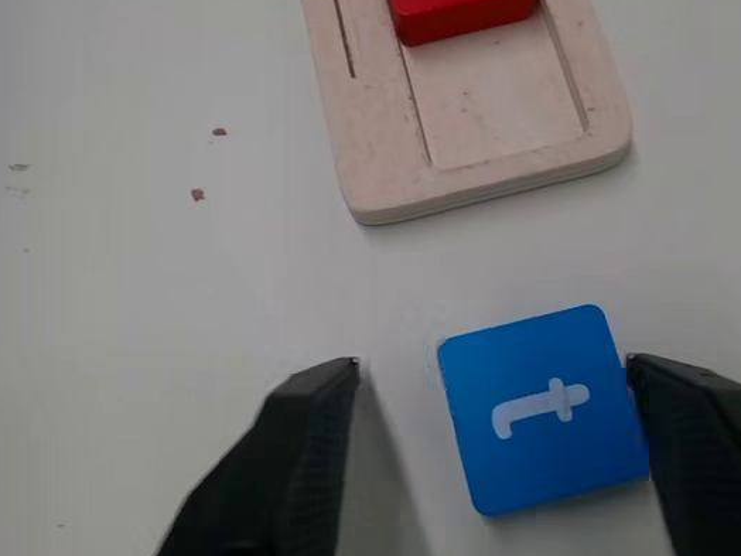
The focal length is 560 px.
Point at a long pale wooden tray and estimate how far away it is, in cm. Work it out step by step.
Pixel: (509, 109)
Endpoints: (324, 107), (608, 50)
Size in pixels = sqrt((608 - 324)^2 + (107 - 50)^2) = 290 px
True size: about 6.5 cm
Distance from the camera = focal length * true size / size in pixels = 560 * 6.5 / 290 = 12.6 cm
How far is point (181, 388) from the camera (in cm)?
11.4
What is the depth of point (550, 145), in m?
0.120
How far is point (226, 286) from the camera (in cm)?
11.9
